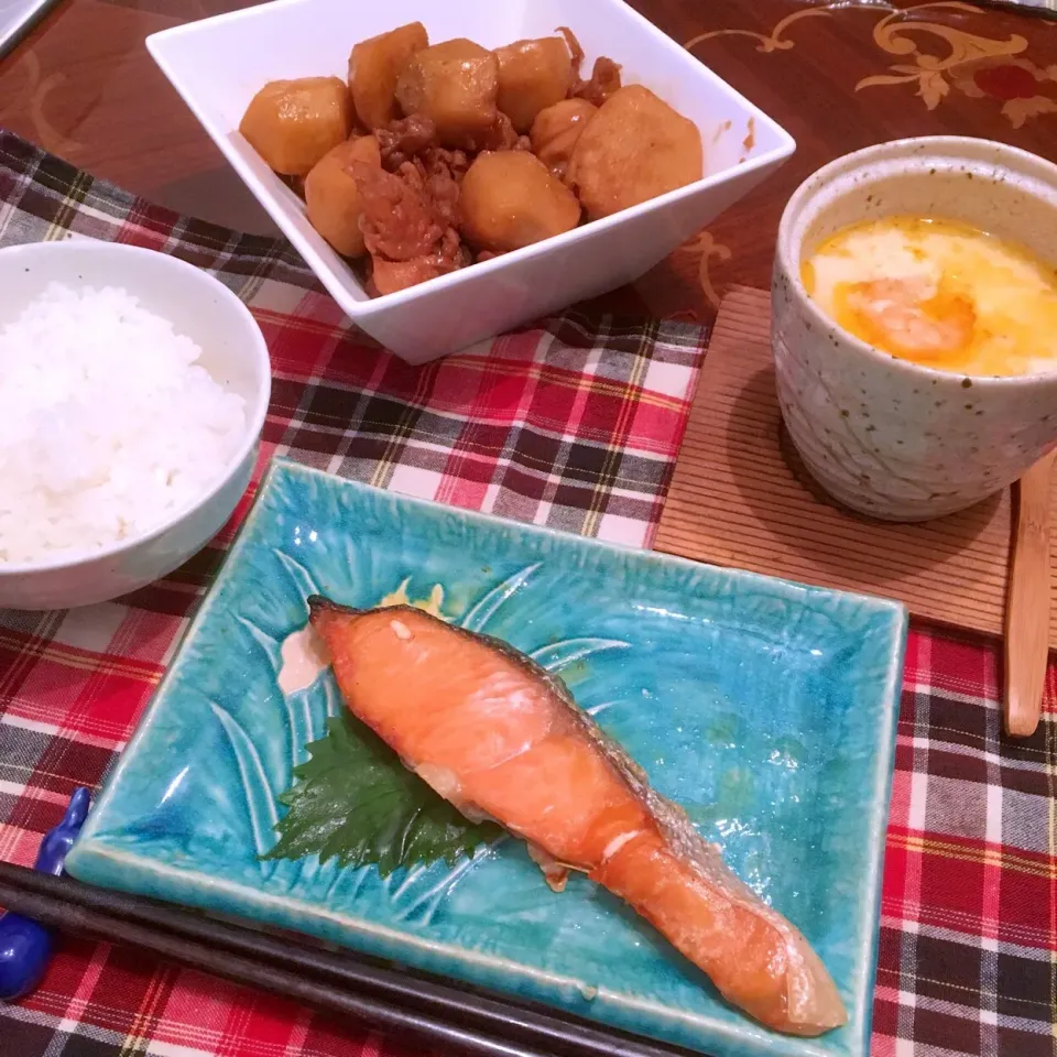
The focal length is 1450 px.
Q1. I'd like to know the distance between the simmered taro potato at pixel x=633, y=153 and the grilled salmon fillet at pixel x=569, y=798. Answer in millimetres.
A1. 210

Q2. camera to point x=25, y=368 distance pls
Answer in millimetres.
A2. 423

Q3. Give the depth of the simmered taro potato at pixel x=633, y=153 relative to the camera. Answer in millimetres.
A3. 454

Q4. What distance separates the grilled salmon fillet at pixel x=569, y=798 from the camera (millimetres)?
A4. 354

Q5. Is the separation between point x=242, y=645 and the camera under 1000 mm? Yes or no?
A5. yes

